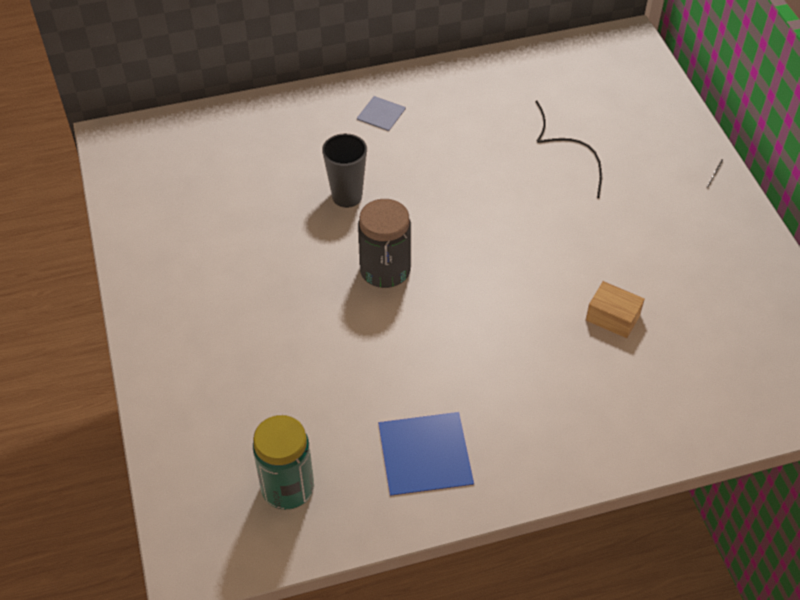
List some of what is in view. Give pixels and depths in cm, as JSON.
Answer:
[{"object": "tile", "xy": [381, 113], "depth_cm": 184.6}]

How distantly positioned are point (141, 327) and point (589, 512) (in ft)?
2.175

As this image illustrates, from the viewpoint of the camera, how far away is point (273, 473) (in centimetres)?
133.4

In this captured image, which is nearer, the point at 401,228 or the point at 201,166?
the point at 401,228

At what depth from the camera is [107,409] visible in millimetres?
2527

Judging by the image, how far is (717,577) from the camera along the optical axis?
2.280 metres

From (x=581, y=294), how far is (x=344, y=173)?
0.386 meters

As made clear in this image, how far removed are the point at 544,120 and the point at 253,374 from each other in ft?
2.153

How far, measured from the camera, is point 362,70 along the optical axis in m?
1.918

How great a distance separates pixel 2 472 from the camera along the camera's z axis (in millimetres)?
2430

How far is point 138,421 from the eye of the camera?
4.889 feet

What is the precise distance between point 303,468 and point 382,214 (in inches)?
15.39

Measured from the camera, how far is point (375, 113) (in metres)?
1.846

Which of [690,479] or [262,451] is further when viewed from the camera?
[690,479]

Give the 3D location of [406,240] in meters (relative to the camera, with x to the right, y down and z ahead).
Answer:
(0.009, -0.082, 1.562)

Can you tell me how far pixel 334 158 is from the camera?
5.582 ft

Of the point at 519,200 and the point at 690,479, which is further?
the point at 519,200

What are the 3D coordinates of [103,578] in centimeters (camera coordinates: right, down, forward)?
(-59.8, 56.2, 228.0)
